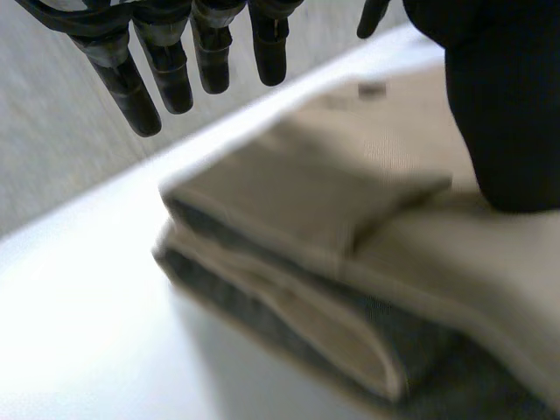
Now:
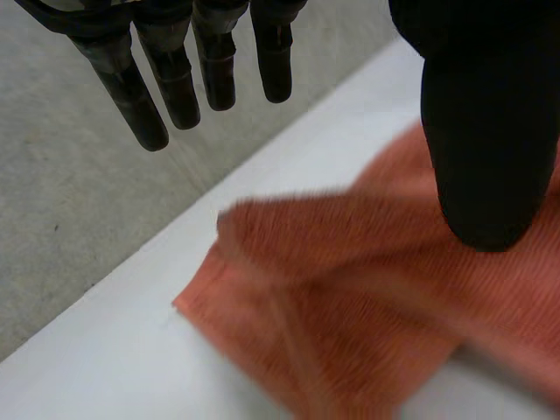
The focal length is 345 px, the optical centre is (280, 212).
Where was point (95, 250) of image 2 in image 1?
[15, 200]
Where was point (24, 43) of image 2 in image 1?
out of view
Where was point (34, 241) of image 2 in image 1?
out of view
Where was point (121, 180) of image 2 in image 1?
[51, 134]
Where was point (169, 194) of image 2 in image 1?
[103, 156]
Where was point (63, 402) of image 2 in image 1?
out of view
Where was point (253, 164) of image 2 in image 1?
[195, 140]
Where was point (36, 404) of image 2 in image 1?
out of view
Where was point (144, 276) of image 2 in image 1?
[46, 239]
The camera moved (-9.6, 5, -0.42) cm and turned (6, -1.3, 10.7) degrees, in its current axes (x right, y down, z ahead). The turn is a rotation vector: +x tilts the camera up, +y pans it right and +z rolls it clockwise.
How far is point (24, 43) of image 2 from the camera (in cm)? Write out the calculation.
Match in image 1: out of view, so can't triangulate
Estimated depth: about 45.0 cm
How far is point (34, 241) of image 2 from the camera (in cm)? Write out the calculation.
Match in image 1: out of view, so can't triangulate
Estimated depth: about 47.3 cm
